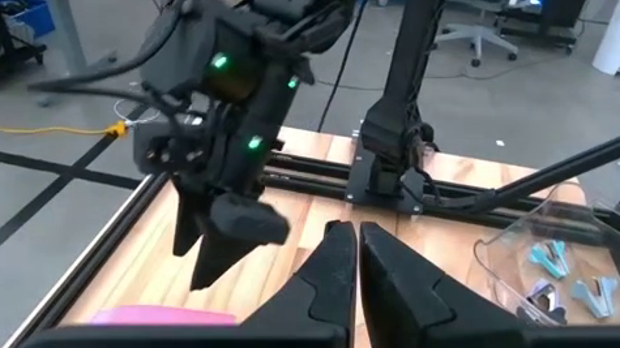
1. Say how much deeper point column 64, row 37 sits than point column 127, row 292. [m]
1.987 m.
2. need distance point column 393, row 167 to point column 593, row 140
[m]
2.392 m.
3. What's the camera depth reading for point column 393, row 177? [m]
0.668 m.
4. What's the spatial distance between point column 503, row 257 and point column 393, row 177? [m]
0.197 m.
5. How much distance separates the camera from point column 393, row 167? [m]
0.656 m.
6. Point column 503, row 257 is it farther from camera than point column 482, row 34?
No.
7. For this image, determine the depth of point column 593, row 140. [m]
2.458 m.
